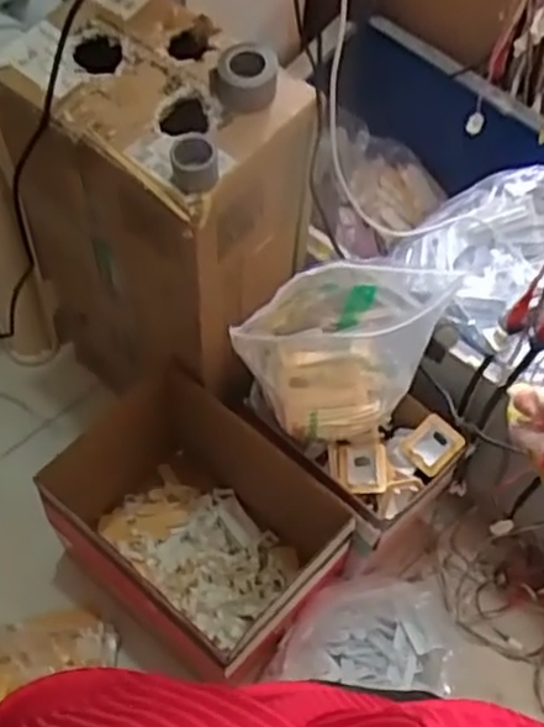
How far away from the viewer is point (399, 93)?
1.366m

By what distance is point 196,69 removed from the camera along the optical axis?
2.878 feet

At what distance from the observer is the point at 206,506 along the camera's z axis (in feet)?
3.896

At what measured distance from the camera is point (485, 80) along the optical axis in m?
1.295

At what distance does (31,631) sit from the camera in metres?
1.048

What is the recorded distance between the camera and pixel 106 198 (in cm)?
88.0

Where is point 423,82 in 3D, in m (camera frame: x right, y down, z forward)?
(0.235, -0.426, 1.328)

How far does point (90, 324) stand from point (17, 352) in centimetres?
21.1

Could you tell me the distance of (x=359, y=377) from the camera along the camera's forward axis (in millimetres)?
989

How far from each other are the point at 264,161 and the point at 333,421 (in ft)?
1.063

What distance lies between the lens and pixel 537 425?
0.494 metres

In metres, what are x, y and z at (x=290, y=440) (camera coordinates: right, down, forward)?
(0.024, 0.109, 1.024)

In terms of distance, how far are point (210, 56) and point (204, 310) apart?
0.860 feet

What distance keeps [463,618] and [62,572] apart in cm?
63.0

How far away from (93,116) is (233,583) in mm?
643

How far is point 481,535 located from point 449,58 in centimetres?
73.3

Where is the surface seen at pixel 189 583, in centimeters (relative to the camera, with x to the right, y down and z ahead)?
(-12.4, 32.9, 107.3)

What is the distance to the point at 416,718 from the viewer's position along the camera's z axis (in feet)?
0.632
